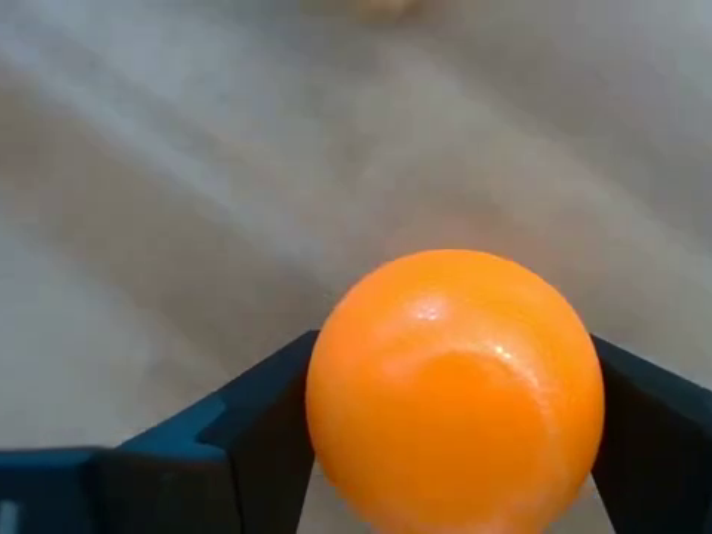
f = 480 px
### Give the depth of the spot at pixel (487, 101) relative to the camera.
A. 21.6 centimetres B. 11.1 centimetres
B. 11.1 centimetres

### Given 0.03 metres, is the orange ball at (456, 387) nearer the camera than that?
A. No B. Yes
A. No

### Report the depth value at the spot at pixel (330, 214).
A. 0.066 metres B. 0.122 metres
B. 0.122 metres

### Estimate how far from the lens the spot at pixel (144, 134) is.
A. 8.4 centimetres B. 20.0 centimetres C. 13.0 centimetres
C. 13.0 centimetres

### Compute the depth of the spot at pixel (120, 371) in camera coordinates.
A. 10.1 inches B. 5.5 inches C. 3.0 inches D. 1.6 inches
B. 5.5 inches

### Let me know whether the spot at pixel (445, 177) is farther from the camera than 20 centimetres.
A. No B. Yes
A. No

